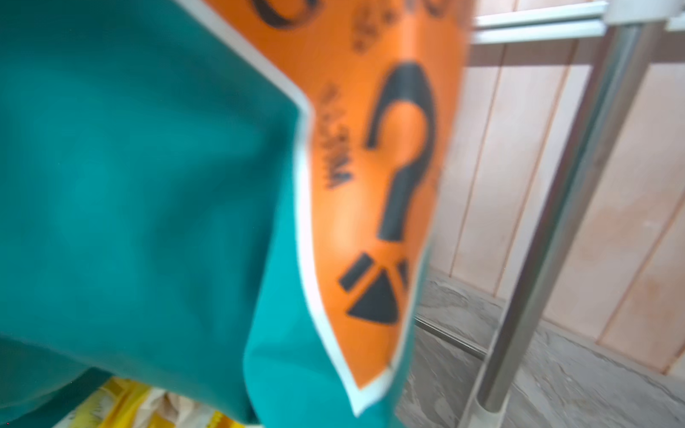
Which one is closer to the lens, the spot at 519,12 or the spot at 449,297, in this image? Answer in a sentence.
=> It looks like the spot at 519,12 is nearer.
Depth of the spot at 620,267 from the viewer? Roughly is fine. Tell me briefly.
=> Maybe 0.43 m.
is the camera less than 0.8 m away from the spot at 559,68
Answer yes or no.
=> Yes.
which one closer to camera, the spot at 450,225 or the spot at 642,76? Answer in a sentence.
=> The spot at 642,76 is nearer the lens.
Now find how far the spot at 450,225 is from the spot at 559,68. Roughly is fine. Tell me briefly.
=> Approximately 0.25 m.
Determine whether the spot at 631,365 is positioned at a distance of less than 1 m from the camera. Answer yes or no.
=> Yes.
